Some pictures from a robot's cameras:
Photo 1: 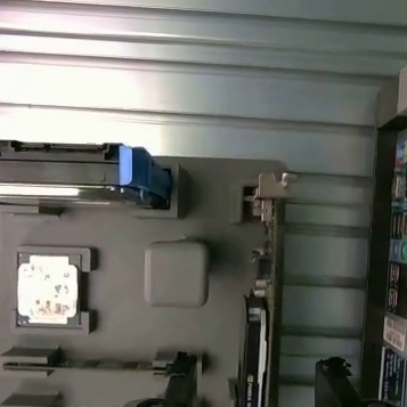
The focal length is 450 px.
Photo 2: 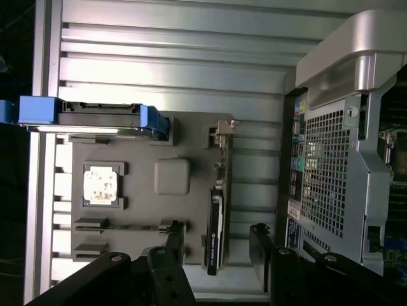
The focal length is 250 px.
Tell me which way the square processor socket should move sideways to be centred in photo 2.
Right.
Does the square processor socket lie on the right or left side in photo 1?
Left.
